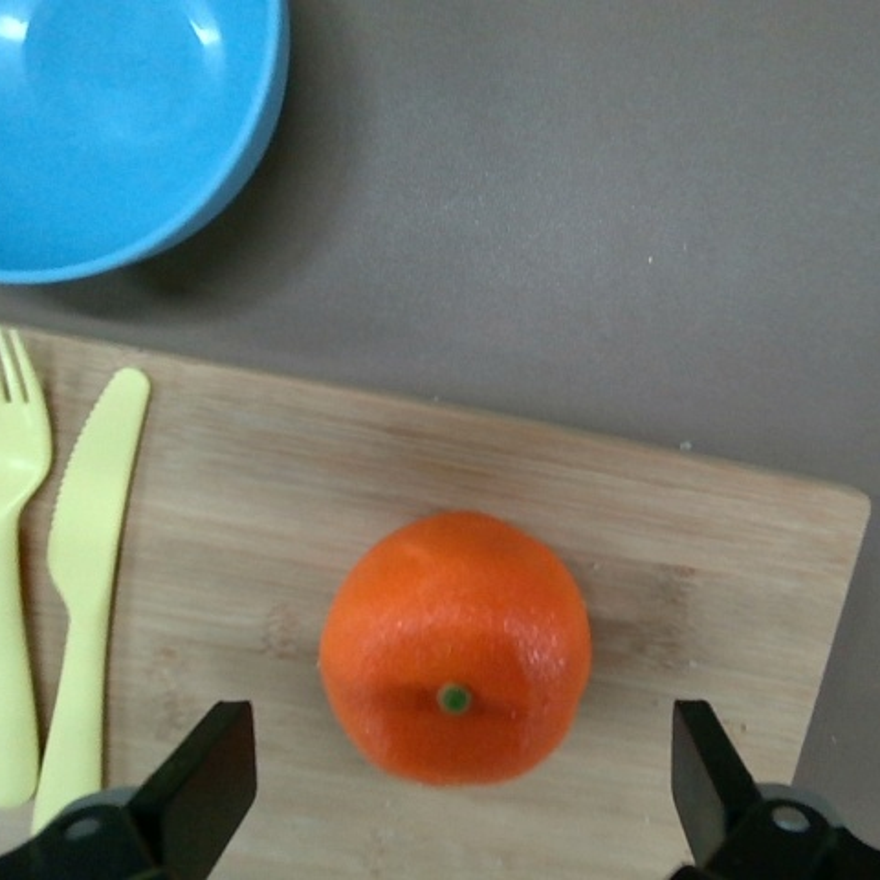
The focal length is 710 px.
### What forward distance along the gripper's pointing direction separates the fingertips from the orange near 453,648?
approximately 10mm

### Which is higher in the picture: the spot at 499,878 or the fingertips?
the fingertips

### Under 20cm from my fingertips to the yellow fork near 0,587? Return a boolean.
true

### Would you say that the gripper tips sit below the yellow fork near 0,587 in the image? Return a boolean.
true

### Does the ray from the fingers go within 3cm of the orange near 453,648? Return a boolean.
true

